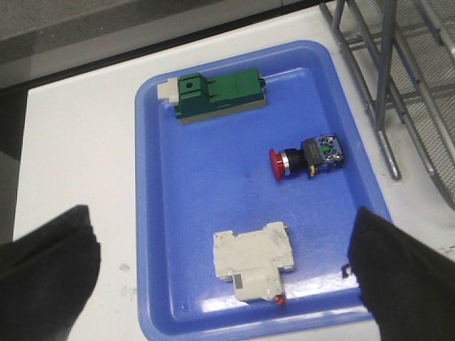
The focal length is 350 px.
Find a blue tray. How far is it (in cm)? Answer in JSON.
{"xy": [206, 181], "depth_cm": 42.0}
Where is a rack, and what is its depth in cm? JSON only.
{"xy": [400, 32], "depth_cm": 29.6}
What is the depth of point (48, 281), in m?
0.074
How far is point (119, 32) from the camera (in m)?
0.503
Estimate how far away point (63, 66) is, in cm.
54.6
